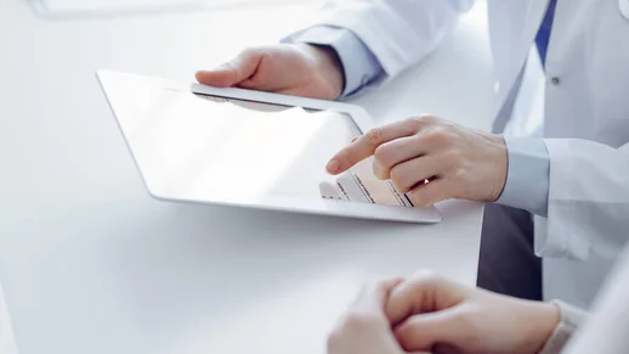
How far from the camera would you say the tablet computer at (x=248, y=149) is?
1002 mm
